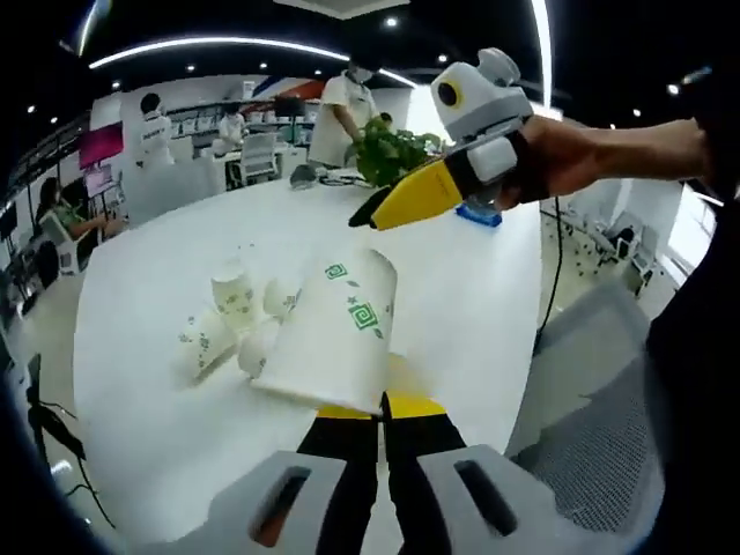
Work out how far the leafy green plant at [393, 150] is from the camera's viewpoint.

About 71 cm

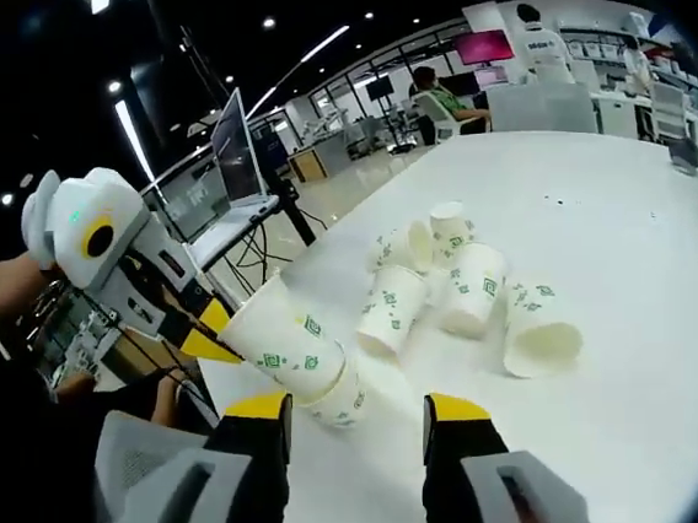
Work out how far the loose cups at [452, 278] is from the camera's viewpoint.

About 25 cm

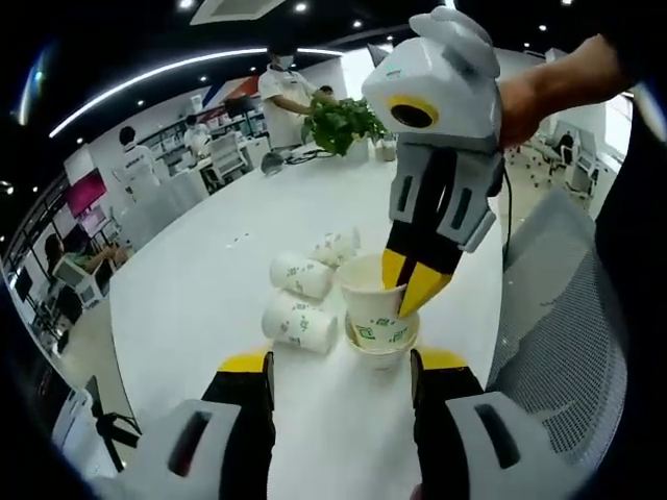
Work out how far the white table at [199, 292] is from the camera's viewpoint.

About 41 cm

